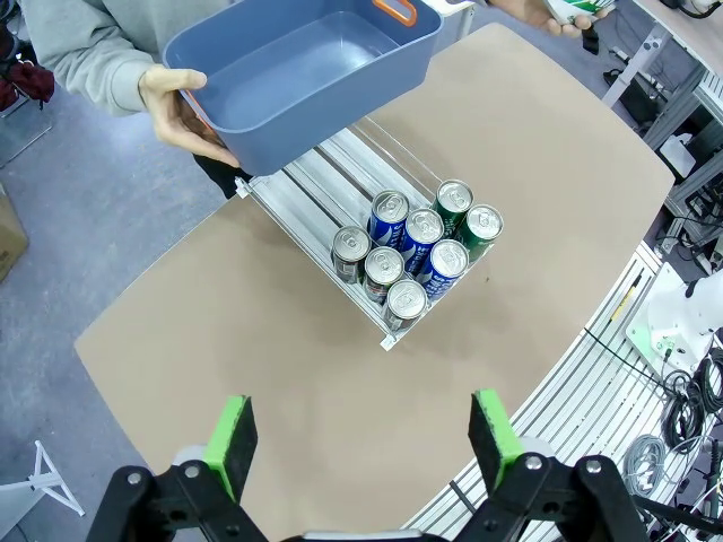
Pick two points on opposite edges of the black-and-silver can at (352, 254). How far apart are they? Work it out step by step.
True span ≈ 4.3 cm
Endpoints: (333, 249), (364, 258)
Span in pixels = √((364 - 333)² + (258 - 249)²) = 32 px
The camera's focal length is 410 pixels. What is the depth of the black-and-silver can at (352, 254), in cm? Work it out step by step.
Depth = focal length · true span / span in pixels = 410 · 4.3 / 32 = 55.1 cm
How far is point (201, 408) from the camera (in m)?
0.585
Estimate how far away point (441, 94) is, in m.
0.768
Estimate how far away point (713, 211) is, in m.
1.443
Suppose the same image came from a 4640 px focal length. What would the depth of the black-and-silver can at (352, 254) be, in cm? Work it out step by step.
Depth = focal length · true span / span in pixels = 4640 · 4.3 / 32 = 623.5 cm
